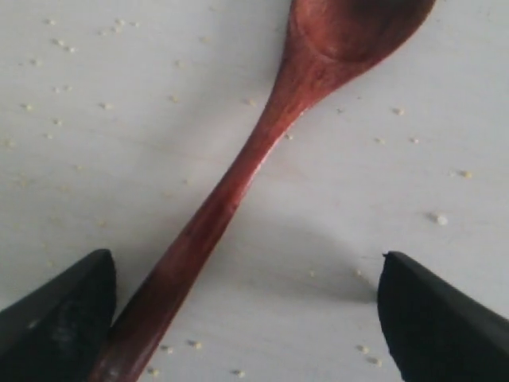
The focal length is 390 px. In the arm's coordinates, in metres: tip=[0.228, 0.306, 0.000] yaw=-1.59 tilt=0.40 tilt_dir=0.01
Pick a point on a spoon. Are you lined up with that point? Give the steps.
Spoon: at (338, 39)
Spot straight below the gripper: (250, 273)
Error right in the image: about 0.026 m
Error up in the image: about 0.075 m
Image right, in the arm's axes = (cos(yaw), sin(yaw)) = (cos(-1.59), sin(-1.59)) = (-0.019, -1.000)
Image up, in the arm's axes = (-sin(yaw), cos(yaw)) = (1.000, -0.019)
Move = error right * image right + error up * image up = 0.026 * (-0.019, -1.000) + 0.075 * (1.000, -0.019) = (0.075, -0.027) m
New position = tip + move = (0.228, 0.306) + (0.075, -0.027) = (0.303, 0.279) m
Length of the move = sqrt(0.075^2 + (-0.027)^2) = 0.080 m
Lined up (within 0.02 m)? 0.080 >= 0.02, so no
